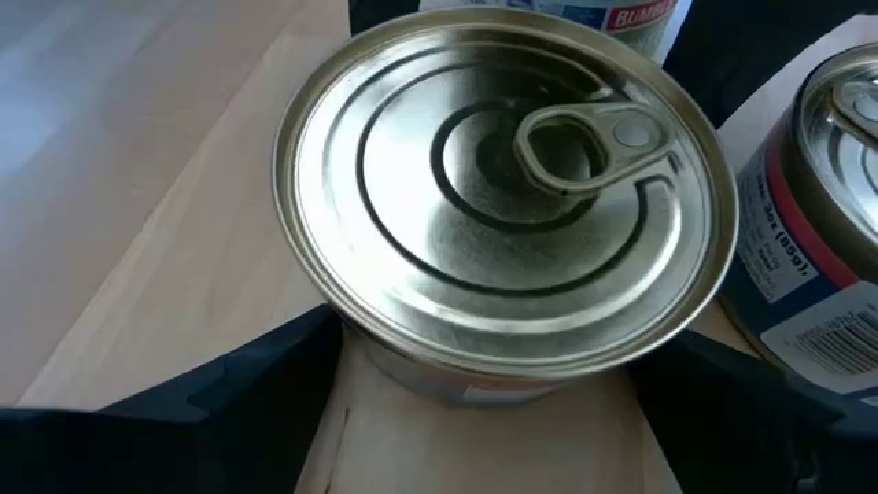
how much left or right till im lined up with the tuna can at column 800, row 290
6.3 centimetres right
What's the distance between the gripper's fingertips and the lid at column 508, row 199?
4.0 centimetres
